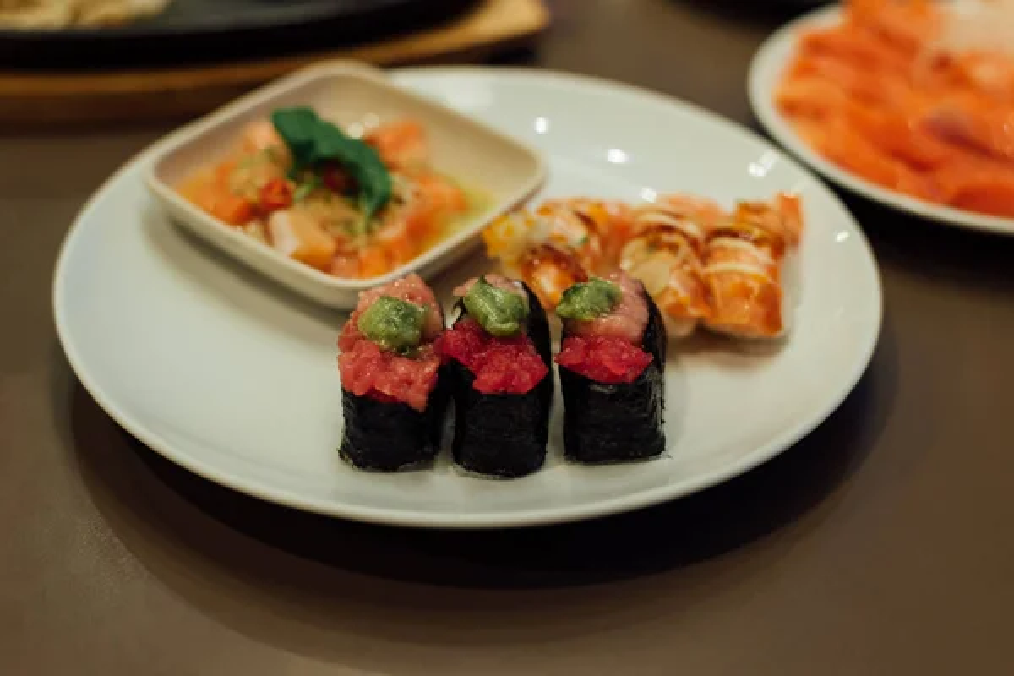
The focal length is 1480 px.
The maximum extent of the square white ceramic bowl near x=347, y=109 is roughly 14.2 centimetres.
For the square white ceramic bowl near x=347, y=109, the width is 8.8 centimetres.
The real-world width of the sushi roll wrapped in nori near x=499, y=377 is close to 2.7 centimetres.
Of the white oval plate near x=278, y=345 and the bowl with salad near x=342, y=181, the one you would call bigger is the white oval plate.
When the bowl with salad near x=342, y=181 and the sushi roll wrapped in nori near x=499, y=377 are compared by distance to the camera, the closer is the sushi roll wrapped in nori.
Based on the photo, the length of the sushi roll wrapped in nori near x=499, y=377 is estimated at 5.5 centimetres.
